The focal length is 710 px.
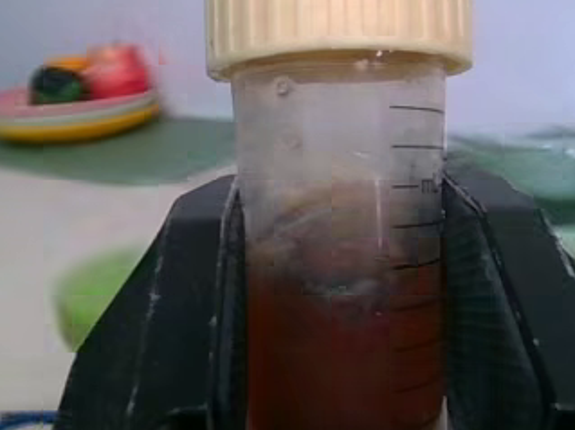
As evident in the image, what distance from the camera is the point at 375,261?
3.20 inches

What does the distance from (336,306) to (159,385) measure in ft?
0.09

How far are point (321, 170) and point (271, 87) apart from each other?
11 millimetres

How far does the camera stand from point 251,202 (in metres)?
0.09

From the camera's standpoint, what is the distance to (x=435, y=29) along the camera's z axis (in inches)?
3.10

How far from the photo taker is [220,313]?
0.07 meters

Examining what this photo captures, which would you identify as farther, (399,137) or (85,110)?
(85,110)

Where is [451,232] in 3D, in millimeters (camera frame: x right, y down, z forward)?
(19, 2, 85)

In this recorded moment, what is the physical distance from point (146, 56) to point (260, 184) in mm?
751

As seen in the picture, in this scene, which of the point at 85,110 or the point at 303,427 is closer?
the point at 303,427

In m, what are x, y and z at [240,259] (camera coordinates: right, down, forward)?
(-0.005, 0.005, 0.081)

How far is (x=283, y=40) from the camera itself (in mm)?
76

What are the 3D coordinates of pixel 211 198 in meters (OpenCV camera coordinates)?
(-0.009, -0.002, 0.088)

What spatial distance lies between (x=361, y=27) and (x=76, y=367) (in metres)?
0.04

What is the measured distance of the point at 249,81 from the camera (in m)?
0.08

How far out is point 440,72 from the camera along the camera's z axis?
0.08 m

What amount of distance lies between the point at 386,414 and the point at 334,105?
0.04 meters

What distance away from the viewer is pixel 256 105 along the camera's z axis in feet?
0.27

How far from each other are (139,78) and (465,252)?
741mm

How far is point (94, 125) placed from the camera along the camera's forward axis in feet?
2.38
